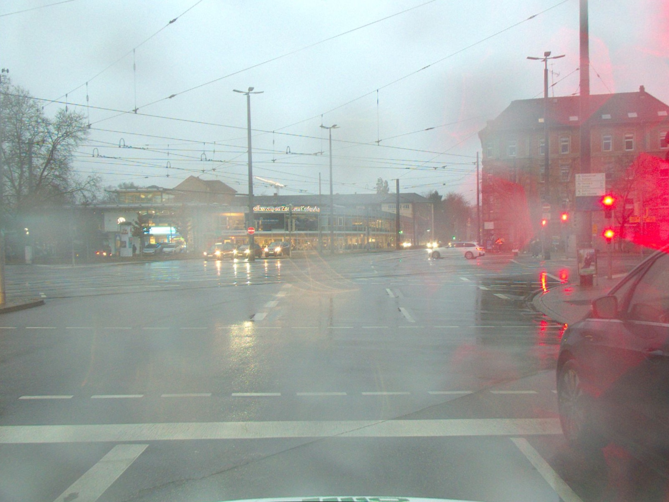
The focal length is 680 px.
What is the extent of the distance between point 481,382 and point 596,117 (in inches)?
184

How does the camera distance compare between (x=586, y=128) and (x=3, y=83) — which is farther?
(x=3, y=83)

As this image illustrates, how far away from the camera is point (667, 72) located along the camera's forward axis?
9.90 metres

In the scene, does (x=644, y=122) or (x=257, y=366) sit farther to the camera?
(x=644, y=122)

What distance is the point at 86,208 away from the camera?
64873mm

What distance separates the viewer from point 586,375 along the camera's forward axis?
5325 millimetres

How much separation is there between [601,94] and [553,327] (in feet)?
135

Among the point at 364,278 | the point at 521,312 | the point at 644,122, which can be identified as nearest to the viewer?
the point at 644,122

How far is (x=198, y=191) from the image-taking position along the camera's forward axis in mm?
56032

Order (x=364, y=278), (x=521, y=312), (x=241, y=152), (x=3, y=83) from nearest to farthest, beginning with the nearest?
(x=3, y=83) → (x=364, y=278) → (x=521, y=312) → (x=241, y=152)

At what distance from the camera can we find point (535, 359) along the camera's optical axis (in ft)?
162

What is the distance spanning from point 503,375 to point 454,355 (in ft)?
5.38

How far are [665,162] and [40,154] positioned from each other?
70.0 metres

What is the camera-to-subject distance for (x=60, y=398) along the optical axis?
672cm

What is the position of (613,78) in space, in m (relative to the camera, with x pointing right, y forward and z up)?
(4.15, 10.12, 2.44)

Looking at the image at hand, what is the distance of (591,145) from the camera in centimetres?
1032

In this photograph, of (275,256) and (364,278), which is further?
(275,256)

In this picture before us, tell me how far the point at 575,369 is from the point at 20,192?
82.9 meters

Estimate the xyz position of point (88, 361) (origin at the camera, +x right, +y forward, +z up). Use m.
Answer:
(-3.23, 8.82, -1.38)

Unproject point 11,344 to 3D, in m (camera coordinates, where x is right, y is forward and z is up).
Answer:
(-4.89, 10.14, -1.36)

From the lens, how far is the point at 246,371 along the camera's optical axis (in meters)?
8.24

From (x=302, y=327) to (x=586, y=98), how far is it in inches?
245

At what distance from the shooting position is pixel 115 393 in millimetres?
7020
